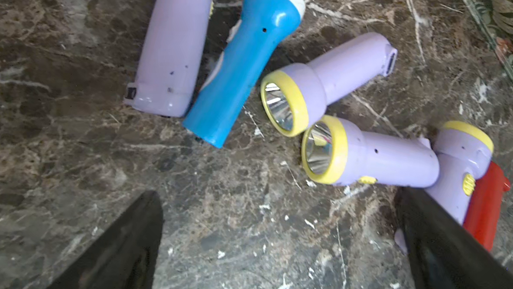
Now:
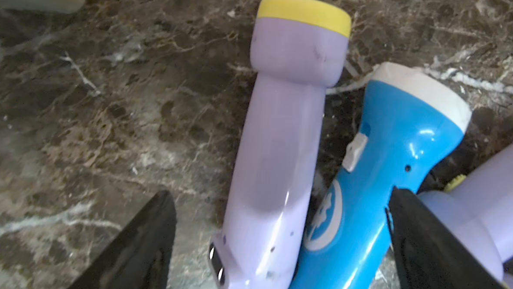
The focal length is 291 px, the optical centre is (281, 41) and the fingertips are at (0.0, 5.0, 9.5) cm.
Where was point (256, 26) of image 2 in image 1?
out of view
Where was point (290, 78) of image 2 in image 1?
out of view
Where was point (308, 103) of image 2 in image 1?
out of view
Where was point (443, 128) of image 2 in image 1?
[286, 6]
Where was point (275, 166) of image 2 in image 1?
[176, 23]
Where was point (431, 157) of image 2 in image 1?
[282, 26]
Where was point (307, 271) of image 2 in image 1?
[198, 101]
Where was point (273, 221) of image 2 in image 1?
[173, 56]
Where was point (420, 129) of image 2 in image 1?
[275, 8]
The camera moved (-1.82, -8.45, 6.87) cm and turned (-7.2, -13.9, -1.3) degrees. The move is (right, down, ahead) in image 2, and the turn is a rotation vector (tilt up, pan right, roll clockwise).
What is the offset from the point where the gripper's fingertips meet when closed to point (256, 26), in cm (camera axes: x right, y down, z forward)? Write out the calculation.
Match in image 1: out of view, so can't triangulate
Depth: about 13.4 cm
Right of the camera = (x - centre x) * depth / focal length = (256 - 281) * 13.4 / 291 = -1.2 cm
Down from the camera = (y - centre y) * depth / focal length = (26 - 41) * 13.4 / 291 = -0.7 cm
Offset = (right, down, depth) - fingertips = (-1.2, -0.7, 13.4) - (0.0, 5.0, 9.5) = (-1.2, -5.7, 3.9) cm
Between the fingers? no
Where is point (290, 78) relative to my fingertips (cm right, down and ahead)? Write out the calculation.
Match in image 1: out of view, so can't triangulate
Depth: about 12.5 cm
Right of the camera = (x - centre x) * depth / focal length = (290 - 281) * 12.5 / 291 = 0.4 cm
Down from the camera = (y - centre y) * depth / focal length = (78 - 41) * 12.5 / 291 = 1.6 cm
Offset = (right, down, depth) - fingertips = (0.4, 1.6, 12.5) - (0.0, 5.0, 9.5) = (0.4, -3.4, 3.0) cm
Between the fingers? no
